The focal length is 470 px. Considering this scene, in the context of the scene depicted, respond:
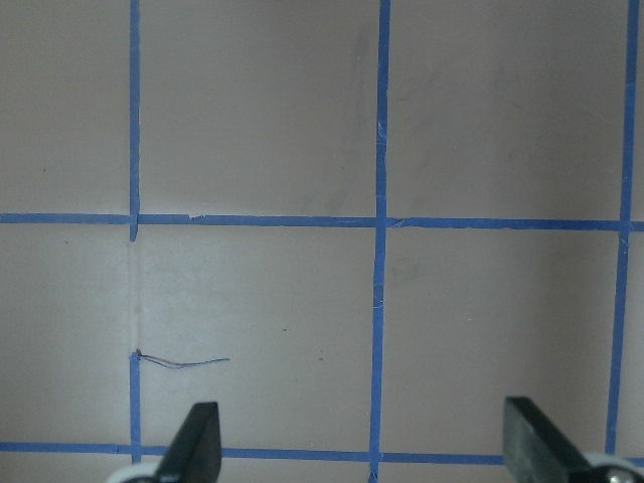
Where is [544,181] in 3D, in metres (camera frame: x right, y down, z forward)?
(0.216, -0.059, 0.458)

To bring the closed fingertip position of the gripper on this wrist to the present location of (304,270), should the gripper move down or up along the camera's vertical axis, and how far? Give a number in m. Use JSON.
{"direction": "up", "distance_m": 0.029}

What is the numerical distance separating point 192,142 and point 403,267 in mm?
243

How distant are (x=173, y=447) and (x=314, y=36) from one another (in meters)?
0.421

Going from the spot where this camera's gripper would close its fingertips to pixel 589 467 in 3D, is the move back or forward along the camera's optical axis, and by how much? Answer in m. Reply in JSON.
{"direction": "back", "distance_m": 0.050}

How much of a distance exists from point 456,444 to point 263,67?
424 millimetres

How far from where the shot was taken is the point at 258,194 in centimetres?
46.6

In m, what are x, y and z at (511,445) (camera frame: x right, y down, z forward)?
(0.056, 0.061, 0.139)

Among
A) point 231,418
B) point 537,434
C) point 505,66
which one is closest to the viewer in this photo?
point 537,434

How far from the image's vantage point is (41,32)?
0.461 m

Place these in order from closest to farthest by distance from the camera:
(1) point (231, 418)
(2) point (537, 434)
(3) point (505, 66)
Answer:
(2) point (537, 434)
(3) point (505, 66)
(1) point (231, 418)

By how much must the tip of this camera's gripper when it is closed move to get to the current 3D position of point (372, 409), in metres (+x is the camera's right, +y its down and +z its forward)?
(0.038, 0.113, 0.317)

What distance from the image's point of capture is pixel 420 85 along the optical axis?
455mm

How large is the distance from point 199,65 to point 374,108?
0.177 metres

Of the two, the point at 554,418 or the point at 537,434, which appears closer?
the point at 537,434

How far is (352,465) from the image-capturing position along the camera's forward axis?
1.577 feet

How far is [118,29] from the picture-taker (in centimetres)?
45.9

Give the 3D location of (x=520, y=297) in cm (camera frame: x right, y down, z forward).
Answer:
(19.6, 5.6, 46.6)

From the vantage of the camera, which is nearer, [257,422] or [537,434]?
[537,434]

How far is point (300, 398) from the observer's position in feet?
1.569

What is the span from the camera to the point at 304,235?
1.534ft

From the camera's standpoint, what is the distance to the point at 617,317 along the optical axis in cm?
46.4

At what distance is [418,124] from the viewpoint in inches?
18.02

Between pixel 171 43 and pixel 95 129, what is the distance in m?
0.114

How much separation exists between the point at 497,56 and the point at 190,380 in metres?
0.443

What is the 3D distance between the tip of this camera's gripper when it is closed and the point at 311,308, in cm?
31.3

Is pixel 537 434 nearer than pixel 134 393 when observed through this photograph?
Yes
